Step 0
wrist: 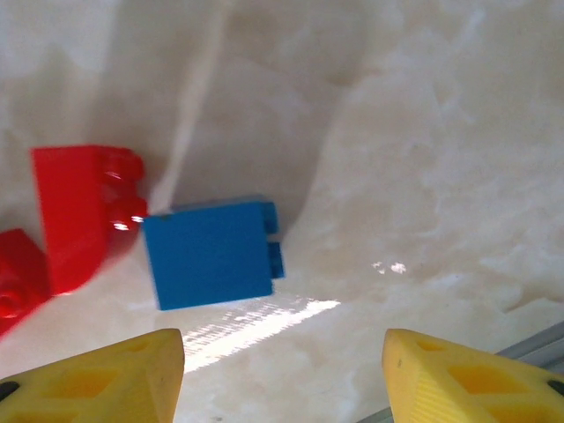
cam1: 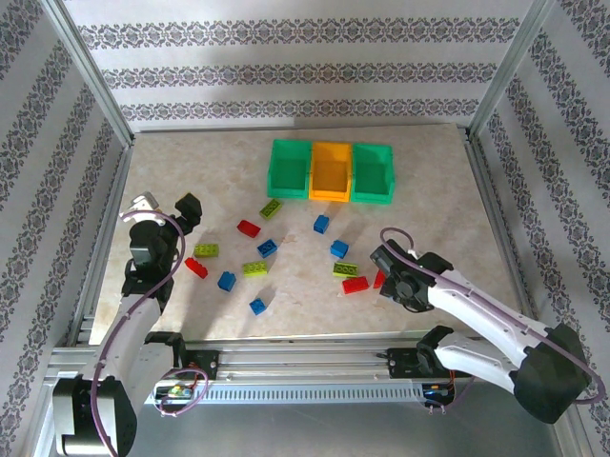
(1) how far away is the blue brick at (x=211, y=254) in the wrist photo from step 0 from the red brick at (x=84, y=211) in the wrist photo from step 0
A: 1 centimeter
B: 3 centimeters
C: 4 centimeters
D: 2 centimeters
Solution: C
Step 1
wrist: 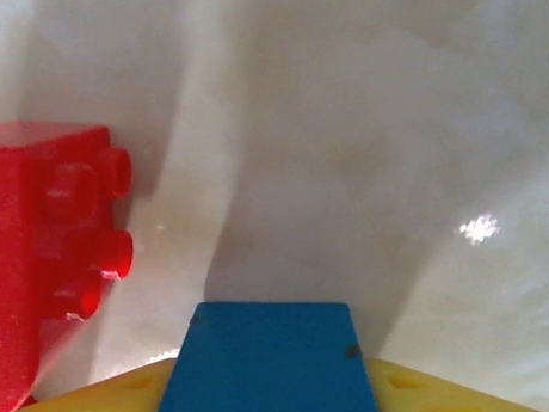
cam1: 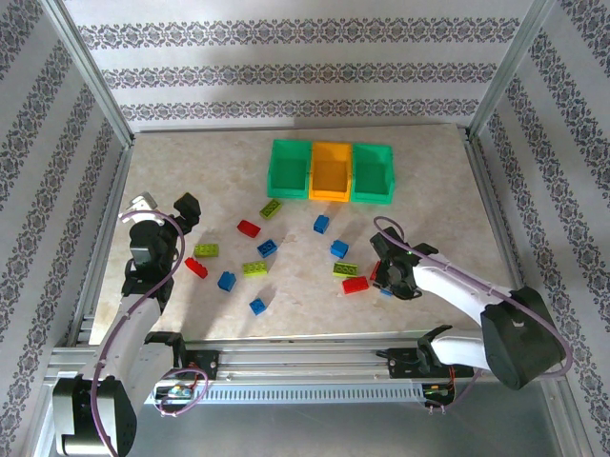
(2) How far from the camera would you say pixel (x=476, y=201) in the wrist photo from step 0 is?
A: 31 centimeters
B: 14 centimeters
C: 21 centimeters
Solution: B
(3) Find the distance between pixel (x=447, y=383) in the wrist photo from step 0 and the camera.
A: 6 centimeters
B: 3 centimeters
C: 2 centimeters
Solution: A
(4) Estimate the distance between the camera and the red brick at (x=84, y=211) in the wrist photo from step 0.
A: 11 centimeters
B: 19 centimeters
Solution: A
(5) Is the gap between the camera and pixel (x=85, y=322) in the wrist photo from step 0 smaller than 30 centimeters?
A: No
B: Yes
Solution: B
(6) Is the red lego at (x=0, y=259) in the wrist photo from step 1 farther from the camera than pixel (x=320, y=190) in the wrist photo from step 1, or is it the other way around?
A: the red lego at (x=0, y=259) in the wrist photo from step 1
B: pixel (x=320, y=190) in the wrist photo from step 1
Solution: B
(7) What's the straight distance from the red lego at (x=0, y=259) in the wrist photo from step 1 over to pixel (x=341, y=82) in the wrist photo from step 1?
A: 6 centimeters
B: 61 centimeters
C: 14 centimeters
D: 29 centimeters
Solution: A
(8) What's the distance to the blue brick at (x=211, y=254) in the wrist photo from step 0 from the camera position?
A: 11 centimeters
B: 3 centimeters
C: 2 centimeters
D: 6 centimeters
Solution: A
